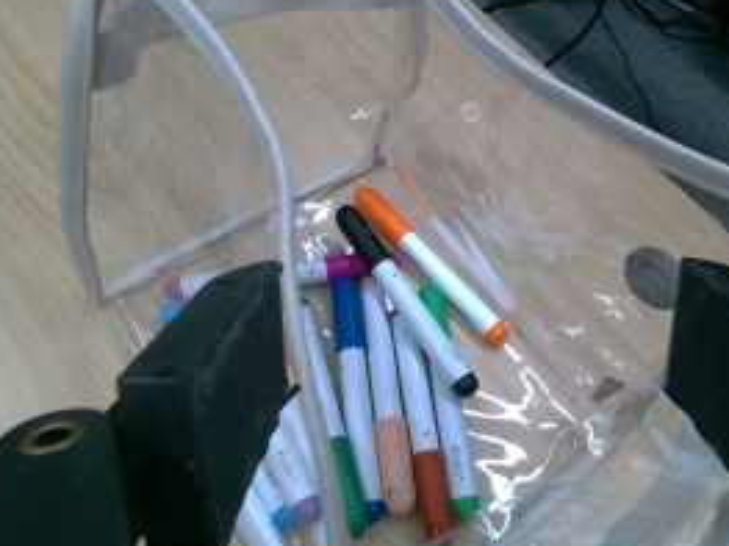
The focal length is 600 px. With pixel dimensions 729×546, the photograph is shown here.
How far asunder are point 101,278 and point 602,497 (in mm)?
302

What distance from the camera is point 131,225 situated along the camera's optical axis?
378 mm

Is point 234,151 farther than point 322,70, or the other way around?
point 322,70

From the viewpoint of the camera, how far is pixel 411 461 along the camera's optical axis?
12.35 inches

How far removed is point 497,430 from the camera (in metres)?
0.336

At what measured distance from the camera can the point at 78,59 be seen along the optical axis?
8.56 inches

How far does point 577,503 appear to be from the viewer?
1.046ft

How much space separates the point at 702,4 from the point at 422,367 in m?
1.887

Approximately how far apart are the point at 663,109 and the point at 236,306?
5.417ft

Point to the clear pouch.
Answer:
(613,142)

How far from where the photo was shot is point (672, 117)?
145.7 cm

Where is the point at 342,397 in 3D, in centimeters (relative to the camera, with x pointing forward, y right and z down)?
(33.4, -1.1, 6.8)

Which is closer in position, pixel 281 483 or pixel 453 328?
pixel 281 483

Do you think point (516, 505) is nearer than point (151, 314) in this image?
Yes

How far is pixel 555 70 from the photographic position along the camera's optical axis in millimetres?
1503

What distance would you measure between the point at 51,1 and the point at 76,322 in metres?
0.276

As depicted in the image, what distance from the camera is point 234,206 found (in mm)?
394

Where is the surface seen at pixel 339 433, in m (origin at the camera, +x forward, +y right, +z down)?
(0.315, -0.012, 0.083)
